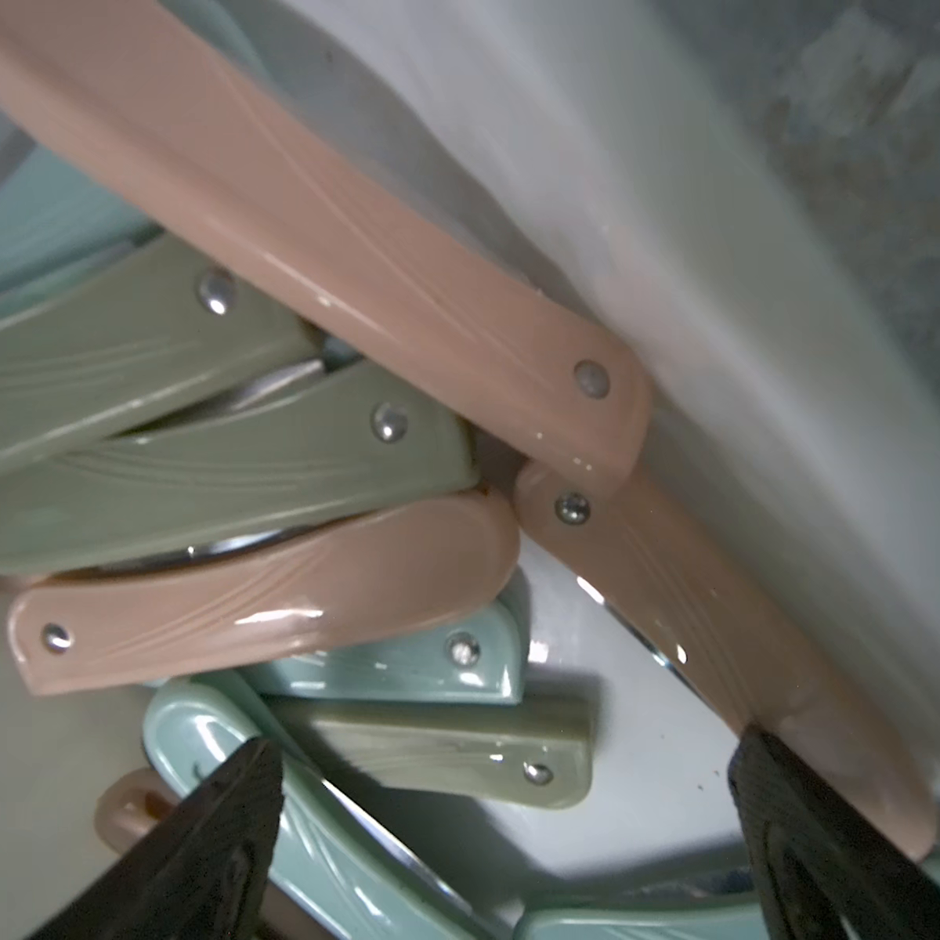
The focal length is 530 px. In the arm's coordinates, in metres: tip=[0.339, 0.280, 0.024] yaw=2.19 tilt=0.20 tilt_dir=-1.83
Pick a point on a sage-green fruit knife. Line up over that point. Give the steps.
Sage-green fruit knife: at (99, 347)
Spot straight below the gripper: (503, 732)
Gap right in the picture ≈ -0.062 m
Gap up in the picture ≈ 0.069 m
Picture right, in the arm's axes = (cos(yaw), sin(yaw)) = (cos(2.19), sin(2.19)) = (-0.580, 0.814)
Picture up, in the arm's axes = (-sin(yaw), cos(yaw)) = (-0.814, -0.580)
Move = gap right × picture right + gap up × picture up = -0.062 × (-0.580, 0.814) + 0.069 × (-0.814, -0.580) = (-0.020, -0.090) m
New position = tip + move = (0.339, 0.280) + (-0.020, -0.090) = (0.319, 0.190) m
Length of the move = √((-0.020)² + (-0.090)²) = 0.092 m
Lined up already (within 0.02 m)? 0.092 ≥ 0.02, so no
